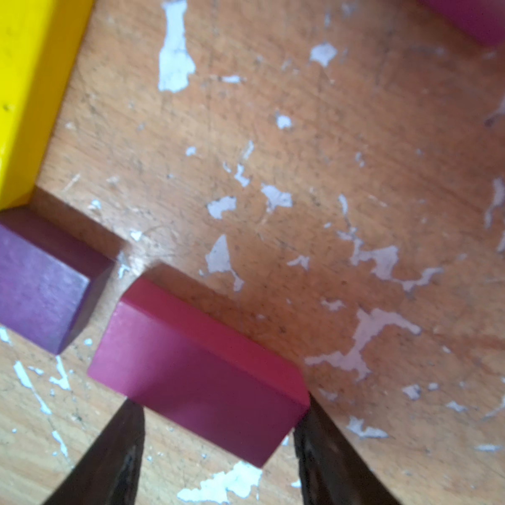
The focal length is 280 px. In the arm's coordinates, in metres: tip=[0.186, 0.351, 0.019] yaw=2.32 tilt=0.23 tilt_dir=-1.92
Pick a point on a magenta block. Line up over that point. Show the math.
Magenta block: at (198, 371)
Going straight down, the gripper lands at: (221, 409)
Gap right in the picture ≈ -0.005 m
Gap up in the picture ≈ 0.021 m
Picture right, in the arm's axes = (cos(yaw), sin(yaw)) = (cos(2.32), sin(2.32)) = (-0.681, 0.732)
Picture up, in the arm's axes = (-sin(yaw), cos(yaw)) = (-0.732, -0.681)
Move = gap right · picture right + gap up · picture up = -0.005 · (-0.681, 0.732) + 0.021 · (-0.732, -0.681) = (-0.012, -0.018) m
New position = tip + move = (0.186, 0.351) + (-0.012, -0.018) = (0.174, 0.333) m
Distance to move = √((-0.012)² + (-0.018)²) = 0.022 m
Lined up to begin with (within 0.02 m)? 0.022 ≥ 0.02, so no
